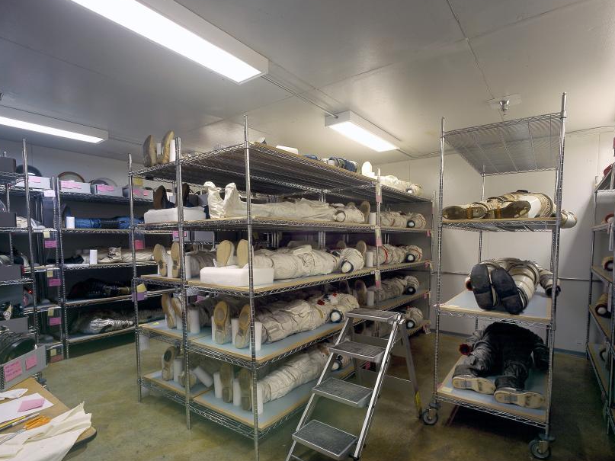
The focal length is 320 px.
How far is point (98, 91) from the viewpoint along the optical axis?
122 inches

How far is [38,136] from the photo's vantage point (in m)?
4.42

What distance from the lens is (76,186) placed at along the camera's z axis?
4592 millimetres

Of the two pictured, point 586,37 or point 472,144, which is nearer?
point 586,37

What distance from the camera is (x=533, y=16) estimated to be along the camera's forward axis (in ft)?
6.30

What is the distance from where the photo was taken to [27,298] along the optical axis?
168 inches

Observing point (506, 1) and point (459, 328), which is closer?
point (506, 1)

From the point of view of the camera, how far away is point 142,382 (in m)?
3.12

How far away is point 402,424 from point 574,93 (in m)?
3.30

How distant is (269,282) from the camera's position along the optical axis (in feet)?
7.87

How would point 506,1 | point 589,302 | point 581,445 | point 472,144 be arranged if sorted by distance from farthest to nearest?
point 589,302 → point 472,144 → point 581,445 → point 506,1

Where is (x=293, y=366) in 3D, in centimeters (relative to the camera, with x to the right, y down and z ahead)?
(-11, 116, 268)

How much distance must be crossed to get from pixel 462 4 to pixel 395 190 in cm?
230

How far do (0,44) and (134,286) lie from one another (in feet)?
6.41

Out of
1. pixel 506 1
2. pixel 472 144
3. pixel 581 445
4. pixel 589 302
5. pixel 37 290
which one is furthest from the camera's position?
pixel 37 290

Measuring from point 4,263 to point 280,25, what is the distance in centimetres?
390

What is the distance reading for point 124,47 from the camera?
238 cm

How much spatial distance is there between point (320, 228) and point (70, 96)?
8.66ft

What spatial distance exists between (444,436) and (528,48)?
291 centimetres

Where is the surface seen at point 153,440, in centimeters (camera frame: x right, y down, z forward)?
(-120, 165, 249)

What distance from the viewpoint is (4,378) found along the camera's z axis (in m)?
1.69

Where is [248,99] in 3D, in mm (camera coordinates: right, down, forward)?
(-548, -1223, 3159)

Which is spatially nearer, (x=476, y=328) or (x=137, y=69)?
(x=137, y=69)
